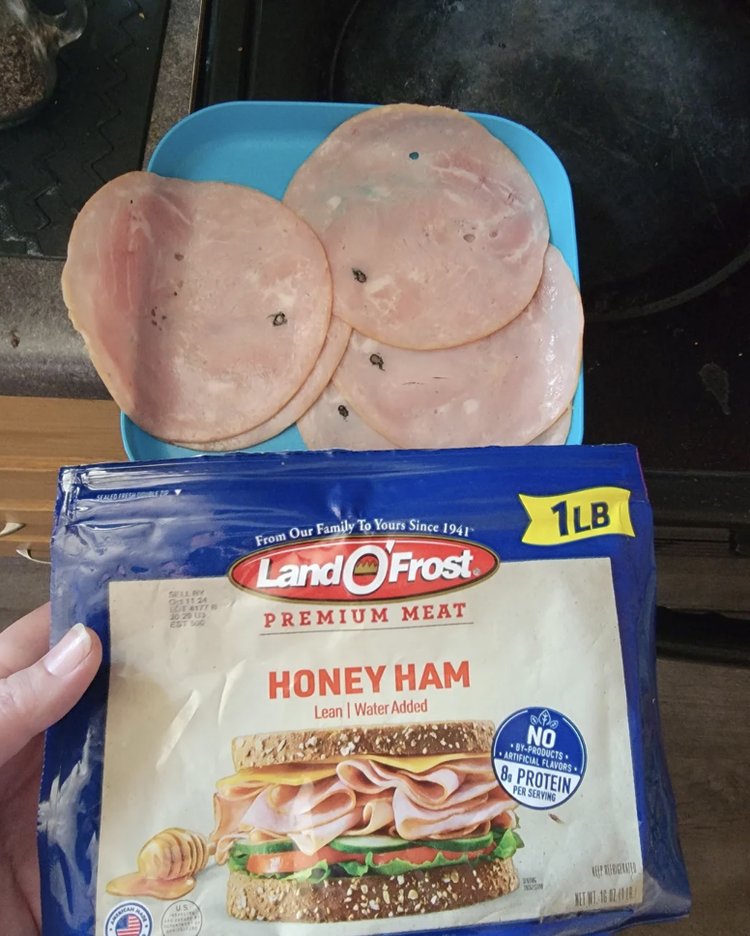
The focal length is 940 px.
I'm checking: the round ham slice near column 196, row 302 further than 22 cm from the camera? yes
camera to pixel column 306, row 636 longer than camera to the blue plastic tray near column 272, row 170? no
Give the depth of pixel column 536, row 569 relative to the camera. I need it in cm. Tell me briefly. It's roughly 31.2 cm from the lens.
